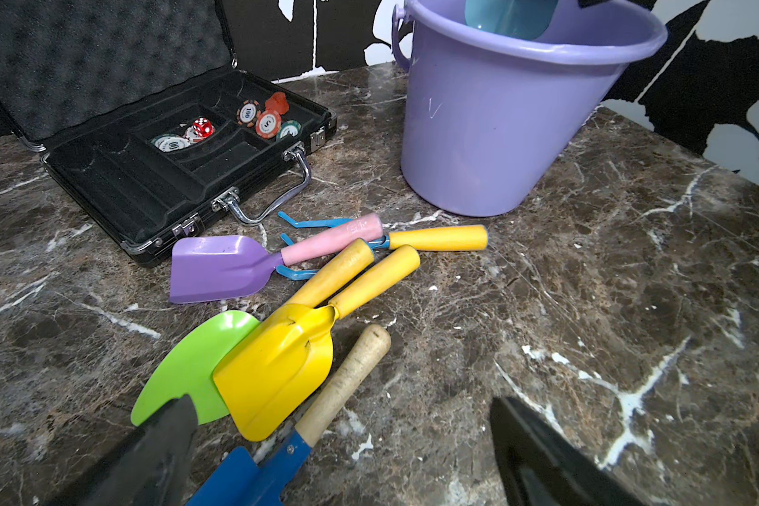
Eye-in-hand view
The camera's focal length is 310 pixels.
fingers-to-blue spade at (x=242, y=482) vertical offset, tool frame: Down 0.130 m.
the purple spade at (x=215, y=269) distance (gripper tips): 0.226 m.
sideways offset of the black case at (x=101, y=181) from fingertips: Left 0.278 m.
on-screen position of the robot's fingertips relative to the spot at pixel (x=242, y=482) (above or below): Above.
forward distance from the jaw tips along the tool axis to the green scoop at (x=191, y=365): 0.104 m.
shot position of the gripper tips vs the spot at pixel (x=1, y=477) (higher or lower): Higher.
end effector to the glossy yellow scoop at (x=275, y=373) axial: 0.093 m.
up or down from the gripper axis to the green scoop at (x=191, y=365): Down.
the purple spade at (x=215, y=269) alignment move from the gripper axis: Left 0.118 m; down 0.066 m.
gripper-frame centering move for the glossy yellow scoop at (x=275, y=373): Left 0.047 m; down 0.094 m.
